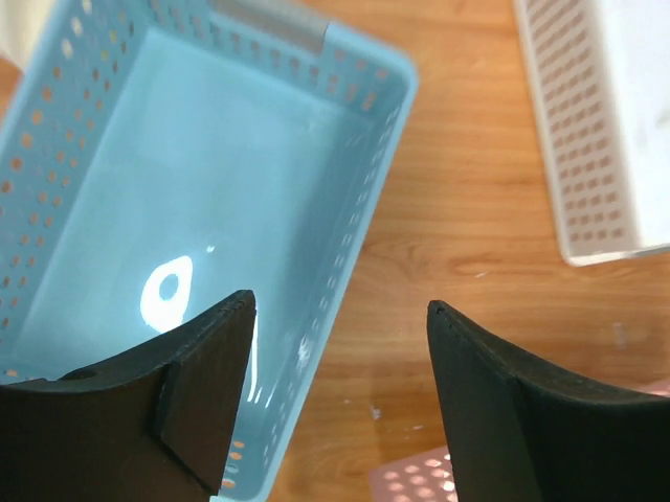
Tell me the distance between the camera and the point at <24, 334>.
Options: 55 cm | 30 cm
30 cm
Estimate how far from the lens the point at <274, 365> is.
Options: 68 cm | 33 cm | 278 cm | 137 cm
33 cm
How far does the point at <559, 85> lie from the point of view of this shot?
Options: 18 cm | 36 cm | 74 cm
36 cm
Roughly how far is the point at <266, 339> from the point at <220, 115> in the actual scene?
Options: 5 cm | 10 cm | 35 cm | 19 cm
19 cm
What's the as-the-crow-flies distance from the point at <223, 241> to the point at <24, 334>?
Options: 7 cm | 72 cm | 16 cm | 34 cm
16 cm
